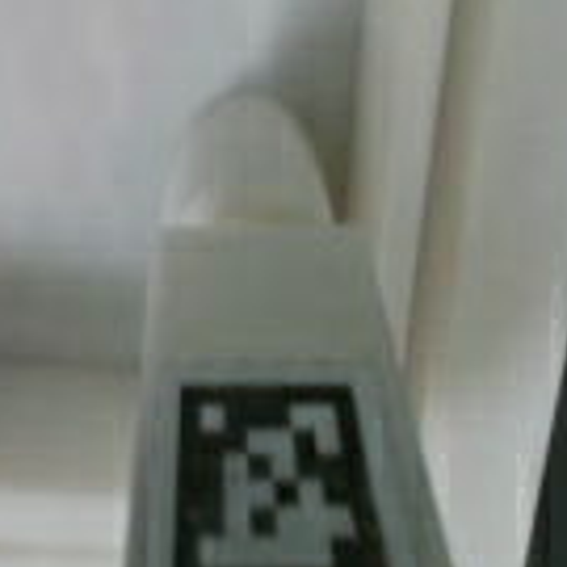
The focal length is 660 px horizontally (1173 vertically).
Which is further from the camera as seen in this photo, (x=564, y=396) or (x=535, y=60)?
(x=564, y=396)

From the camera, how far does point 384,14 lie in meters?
0.116

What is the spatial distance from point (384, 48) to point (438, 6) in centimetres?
1.7

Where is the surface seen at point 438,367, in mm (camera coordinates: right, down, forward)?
(26, 8, 114)

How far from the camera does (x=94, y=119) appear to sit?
4.87 inches

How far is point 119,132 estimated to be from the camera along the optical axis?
125mm

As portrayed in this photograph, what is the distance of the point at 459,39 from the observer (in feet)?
0.331

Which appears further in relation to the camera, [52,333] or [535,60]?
[52,333]

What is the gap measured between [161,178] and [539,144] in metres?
0.066

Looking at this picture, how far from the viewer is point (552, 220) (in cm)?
10.9

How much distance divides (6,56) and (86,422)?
41 millimetres

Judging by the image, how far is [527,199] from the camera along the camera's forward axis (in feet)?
0.353

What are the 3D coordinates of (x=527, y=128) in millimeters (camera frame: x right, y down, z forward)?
(37, -13, 105)

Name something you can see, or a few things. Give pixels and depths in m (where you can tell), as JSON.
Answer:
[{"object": "raised wall", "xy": [438, 102], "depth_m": 0.103}, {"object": "leg", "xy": [270, 438]}]

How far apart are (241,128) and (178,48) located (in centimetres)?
1.5

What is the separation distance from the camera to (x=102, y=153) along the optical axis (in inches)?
4.94

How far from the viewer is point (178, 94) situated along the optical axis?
12.4cm

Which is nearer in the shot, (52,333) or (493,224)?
(493,224)
